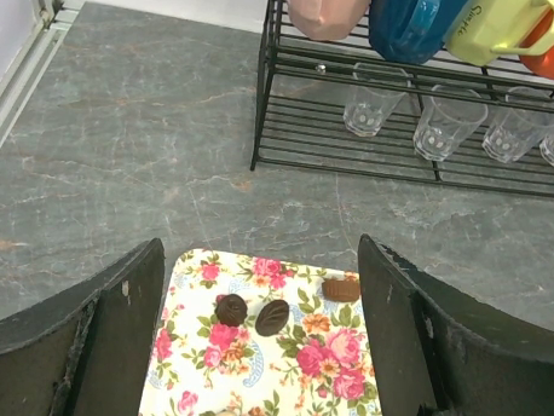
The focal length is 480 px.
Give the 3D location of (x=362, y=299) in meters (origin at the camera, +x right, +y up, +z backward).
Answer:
(0.026, -0.027, -0.144)

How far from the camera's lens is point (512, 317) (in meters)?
0.088

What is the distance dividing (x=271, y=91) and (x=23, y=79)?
30.6cm

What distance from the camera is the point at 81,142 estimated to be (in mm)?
507

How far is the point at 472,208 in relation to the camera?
54.4 centimetres

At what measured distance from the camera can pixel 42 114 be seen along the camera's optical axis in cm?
51.9

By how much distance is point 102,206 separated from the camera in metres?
0.468

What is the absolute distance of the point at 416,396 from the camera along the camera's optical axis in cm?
9.5

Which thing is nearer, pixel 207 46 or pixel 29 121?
pixel 29 121

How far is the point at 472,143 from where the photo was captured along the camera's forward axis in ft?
1.933

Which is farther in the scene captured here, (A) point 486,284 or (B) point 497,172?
(B) point 497,172

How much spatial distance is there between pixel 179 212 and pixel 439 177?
11.75 inches

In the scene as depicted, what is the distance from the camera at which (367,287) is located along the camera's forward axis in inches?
5.43

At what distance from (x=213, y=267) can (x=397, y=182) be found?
23.6 cm

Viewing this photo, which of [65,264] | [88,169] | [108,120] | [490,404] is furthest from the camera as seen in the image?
[108,120]

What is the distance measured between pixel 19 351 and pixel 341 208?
0.462m

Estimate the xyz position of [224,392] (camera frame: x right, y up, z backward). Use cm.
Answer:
(-4.3, -15.1, -39.1)

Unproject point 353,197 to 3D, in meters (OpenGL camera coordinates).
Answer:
(0.084, 0.012, -0.524)

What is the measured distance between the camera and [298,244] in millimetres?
480

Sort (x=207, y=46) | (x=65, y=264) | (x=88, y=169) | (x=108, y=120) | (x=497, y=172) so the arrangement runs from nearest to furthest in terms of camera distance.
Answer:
(x=65, y=264) < (x=88, y=169) < (x=108, y=120) < (x=497, y=172) < (x=207, y=46)

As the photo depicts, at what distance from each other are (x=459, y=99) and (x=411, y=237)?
0.491 ft

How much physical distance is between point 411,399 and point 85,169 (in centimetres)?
45.8

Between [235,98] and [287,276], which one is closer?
[287,276]
